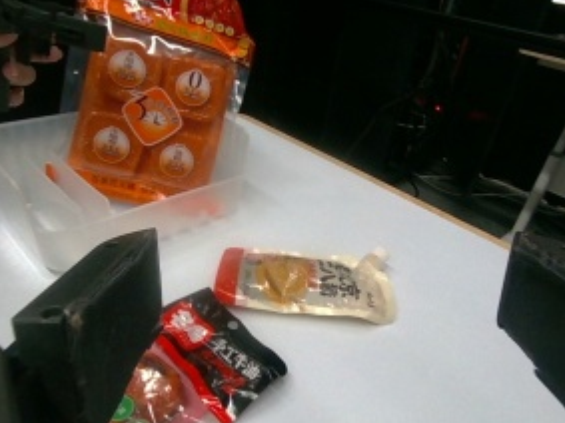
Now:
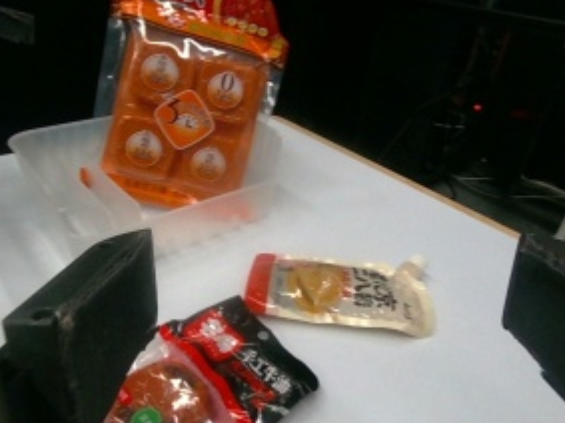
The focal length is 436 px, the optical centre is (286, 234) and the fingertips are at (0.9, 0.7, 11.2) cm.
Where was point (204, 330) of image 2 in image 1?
[175, 321]
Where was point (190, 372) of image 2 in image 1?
[162, 361]
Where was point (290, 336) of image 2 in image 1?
[259, 325]
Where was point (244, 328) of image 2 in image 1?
[214, 318]
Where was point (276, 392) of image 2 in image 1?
[246, 378]
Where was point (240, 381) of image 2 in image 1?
[211, 368]
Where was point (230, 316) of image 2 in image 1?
[200, 307]
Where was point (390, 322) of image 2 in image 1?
[354, 310]
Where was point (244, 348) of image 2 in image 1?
[214, 337]
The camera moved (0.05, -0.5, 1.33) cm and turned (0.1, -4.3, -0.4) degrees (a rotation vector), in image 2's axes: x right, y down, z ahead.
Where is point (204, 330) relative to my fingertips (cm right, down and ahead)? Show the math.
Same point in image 1: (175, 321)
Lens distortion: small
With the camera's turn undone = (175, 321) rotated by (-0.1, 4.3, 0.4) degrees = (209, 320)
Shift in y = 320 - 330 = -10 px
Pixels from centre = 320 - 234 = 86 px
Depth = (focal length × move down - pixels from centre × move ahead) / shift = (436 × (-0.5) - 86 × 1.33) / (-10) = (-218 - 114.38) / (-10) = -332.38 / (-10) = 33.2 cm
Right of the camera = (x - centre x) × depth / focal length = (204 - 286) × 33.2 / 436 = -6.2 cm
Down from the camera = (y - centre y) × depth / focal length = (330 - 234) × 33.2 / 436 = 7.3 cm
From the fingertips = (right, down, depth) - fingertips = (-6.2, 7.3, 33.2) - (0.9, 0.7, 11.2) = (-7.1, 6.6, 22.0) cm
Between the fingers? no
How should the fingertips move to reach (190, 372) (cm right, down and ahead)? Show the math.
Same point in image 1: (162, 361)
Lens distortion: small
With the camera's turn undone = (162, 361) rotated by (-0.1, 4.3, 0.4) degrees = (196, 359)
Shift in y = 359 - 372 = -13 px
Pixels from centre = 359 - 234 = 125 px
Depth = (focal length × move down - pixels from centre × move ahead) / shift = (436 × (-0.5) - 125 × 1.33) / (-13) = (-218 - 166.25) / (-13) = -384.25 / (-13) = 29.6 cm
Right of the camera = (x - centre x) × depth / focal length = (190 - 286) × 29.6 / 436 = -6.5 cm
Down from the camera = (y - centre y) × depth / focal length = (372 - 234) × 29.6 / 436 = 9.4 cm
From the fingertips = (right, down, depth) - fingertips = (-6.5, 9.4, 29.6) - (0.9, 0.7, 11.2) = (-7.4, 8.7, 18.4) cm
Between the fingers? no
